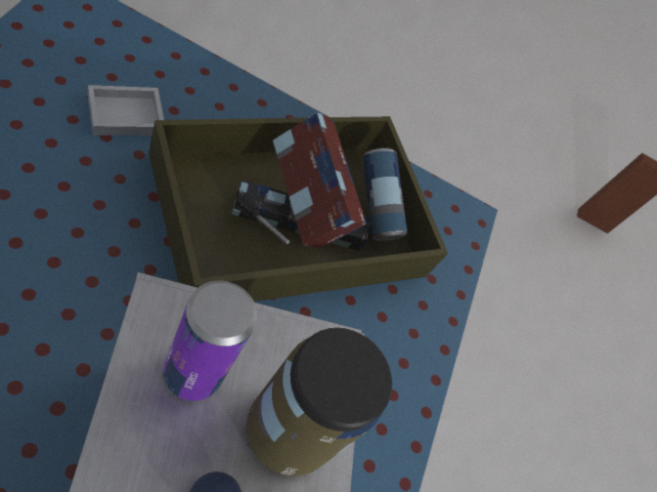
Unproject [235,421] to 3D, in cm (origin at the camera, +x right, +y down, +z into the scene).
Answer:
(-8.2, 15.5, 60.3)

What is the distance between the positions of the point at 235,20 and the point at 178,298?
1.963m

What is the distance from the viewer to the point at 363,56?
8.342 ft

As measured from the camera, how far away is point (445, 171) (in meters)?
2.377

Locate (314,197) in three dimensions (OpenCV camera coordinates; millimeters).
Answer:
(-19, -67, 940)

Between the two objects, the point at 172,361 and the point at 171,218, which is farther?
the point at 171,218

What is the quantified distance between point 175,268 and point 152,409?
36.5cm

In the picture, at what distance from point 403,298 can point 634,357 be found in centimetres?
152.4

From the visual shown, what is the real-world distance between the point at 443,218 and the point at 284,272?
1.183 feet

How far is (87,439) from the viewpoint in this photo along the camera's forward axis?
55.5 cm

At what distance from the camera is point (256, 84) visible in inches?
45.40

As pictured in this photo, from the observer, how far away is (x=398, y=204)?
101.6cm

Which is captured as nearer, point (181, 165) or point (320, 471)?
point (320, 471)

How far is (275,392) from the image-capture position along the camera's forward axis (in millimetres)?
520

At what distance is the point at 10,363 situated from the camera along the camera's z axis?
0.797 metres

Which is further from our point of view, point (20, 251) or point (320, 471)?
point (20, 251)

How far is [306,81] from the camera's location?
7.786 ft
